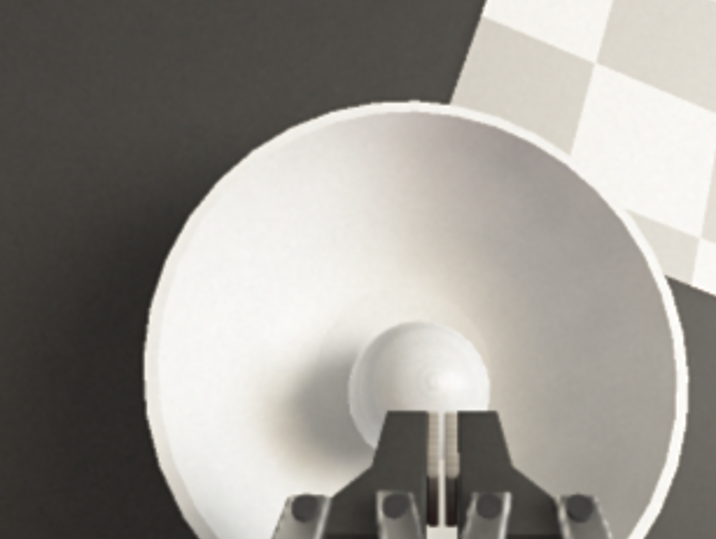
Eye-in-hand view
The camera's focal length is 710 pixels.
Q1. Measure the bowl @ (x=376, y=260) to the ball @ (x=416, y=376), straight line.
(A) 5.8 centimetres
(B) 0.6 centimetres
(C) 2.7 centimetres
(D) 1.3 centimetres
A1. A

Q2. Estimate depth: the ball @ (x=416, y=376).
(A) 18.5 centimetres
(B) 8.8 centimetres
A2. A

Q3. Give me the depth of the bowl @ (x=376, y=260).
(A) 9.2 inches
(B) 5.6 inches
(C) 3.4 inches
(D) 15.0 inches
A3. A

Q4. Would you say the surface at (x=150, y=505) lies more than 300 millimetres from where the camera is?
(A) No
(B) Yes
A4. A

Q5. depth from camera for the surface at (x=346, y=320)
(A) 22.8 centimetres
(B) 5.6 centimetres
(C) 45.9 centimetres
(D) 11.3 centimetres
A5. A

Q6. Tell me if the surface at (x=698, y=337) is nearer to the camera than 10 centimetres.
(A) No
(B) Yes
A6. A

